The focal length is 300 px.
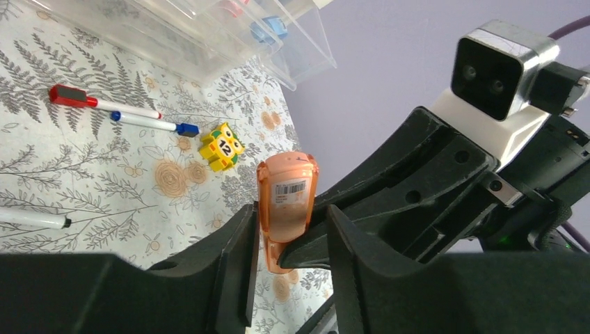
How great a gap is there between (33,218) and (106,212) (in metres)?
0.055

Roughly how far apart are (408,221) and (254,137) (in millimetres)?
377

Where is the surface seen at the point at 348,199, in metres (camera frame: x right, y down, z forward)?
(0.029, 0.017, 0.171)

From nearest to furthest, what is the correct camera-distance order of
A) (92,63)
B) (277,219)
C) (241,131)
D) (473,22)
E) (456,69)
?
(277,219), (456,69), (92,63), (241,131), (473,22)

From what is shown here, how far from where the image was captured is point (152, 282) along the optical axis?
0.145 feet

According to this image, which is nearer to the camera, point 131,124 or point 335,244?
point 335,244

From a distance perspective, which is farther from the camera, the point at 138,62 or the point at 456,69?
the point at 138,62

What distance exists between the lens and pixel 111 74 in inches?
12.36

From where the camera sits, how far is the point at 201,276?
0.202ft

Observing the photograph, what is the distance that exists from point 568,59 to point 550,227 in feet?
1.549

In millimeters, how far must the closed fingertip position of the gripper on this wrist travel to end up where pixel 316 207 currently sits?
21

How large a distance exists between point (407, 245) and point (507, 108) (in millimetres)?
94

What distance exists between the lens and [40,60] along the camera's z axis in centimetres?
25.7

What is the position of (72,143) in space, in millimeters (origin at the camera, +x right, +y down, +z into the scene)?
(-193, -23, 255)

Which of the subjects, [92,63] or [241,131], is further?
[241,131]

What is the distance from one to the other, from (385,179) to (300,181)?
69 mm

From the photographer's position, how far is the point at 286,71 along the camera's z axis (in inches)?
13.18

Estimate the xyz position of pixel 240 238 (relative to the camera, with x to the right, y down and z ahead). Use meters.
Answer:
(-0.018, 0.022, 0.098)

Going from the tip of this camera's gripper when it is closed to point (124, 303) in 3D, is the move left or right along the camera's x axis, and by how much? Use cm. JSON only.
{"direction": "left", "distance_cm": 2.0}

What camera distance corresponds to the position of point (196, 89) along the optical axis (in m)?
0.428

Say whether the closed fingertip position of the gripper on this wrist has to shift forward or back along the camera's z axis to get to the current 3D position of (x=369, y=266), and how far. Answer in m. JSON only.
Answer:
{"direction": "back", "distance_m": 0.078}

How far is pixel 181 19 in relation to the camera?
311mm

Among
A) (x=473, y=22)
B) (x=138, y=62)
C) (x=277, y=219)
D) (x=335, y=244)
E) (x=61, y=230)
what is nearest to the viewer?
(x=335, y=244)

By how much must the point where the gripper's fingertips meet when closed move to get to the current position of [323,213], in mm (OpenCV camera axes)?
(17, 5, 15)

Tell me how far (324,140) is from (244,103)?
0.253 meters

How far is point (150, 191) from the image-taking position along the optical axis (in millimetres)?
303

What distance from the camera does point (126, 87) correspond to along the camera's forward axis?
0.326 metres
